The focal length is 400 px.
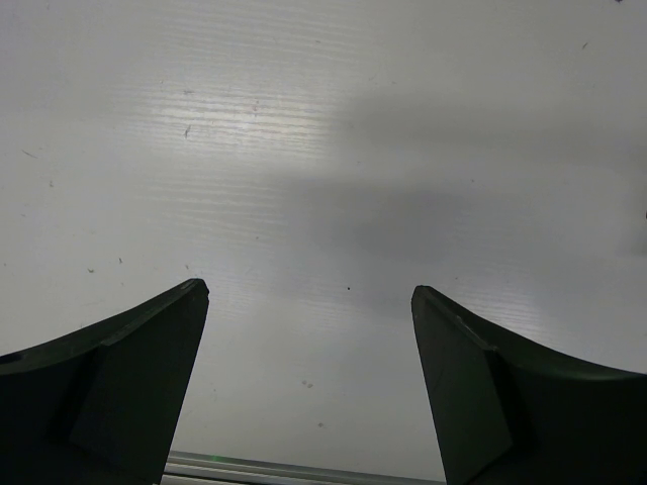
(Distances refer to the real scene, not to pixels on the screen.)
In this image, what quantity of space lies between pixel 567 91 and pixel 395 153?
4.53 inches

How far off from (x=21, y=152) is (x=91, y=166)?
0.051 m

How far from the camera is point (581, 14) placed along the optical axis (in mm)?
241

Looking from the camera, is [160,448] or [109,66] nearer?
[160,448]

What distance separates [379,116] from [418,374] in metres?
0.196

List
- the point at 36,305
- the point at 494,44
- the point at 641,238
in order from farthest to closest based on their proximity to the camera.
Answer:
1. the point at 36,305
2. the point at 641,238
3. the point at 494,44

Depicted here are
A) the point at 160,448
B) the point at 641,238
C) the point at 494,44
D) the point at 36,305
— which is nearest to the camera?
the point at 160,448

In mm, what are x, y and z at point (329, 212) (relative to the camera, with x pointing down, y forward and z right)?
(-24, 281, 4)

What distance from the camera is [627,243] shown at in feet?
0.907

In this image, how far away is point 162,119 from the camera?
26.9 cm

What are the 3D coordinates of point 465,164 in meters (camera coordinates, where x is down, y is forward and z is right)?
(-0.055, 0.268, 0.096)

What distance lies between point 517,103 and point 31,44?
322 millimetres

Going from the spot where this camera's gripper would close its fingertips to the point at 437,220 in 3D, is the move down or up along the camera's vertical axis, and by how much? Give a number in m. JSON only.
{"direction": "up", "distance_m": 0.035}

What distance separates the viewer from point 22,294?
0.309 meters

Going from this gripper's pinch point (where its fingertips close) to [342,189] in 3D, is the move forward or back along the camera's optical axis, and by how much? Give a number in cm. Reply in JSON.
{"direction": "forward", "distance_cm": 12.7}

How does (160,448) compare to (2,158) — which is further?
(2,158)

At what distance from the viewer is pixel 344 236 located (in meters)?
0.285

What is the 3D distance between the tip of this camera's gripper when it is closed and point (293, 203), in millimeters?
140

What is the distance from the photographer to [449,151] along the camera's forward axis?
0.266m

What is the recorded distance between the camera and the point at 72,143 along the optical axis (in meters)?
0.277

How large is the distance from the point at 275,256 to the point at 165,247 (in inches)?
3.24

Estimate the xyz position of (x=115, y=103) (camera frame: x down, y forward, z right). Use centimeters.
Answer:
(-9.7, 26.8, -14.1)

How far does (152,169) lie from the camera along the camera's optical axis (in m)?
0.279

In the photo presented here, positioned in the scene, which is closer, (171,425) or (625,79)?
(171,425)

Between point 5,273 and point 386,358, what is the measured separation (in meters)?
0.303

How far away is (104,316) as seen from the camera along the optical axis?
311 mm

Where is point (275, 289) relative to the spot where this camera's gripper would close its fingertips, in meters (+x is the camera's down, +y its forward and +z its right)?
(0.016, 0.149, -0.030)
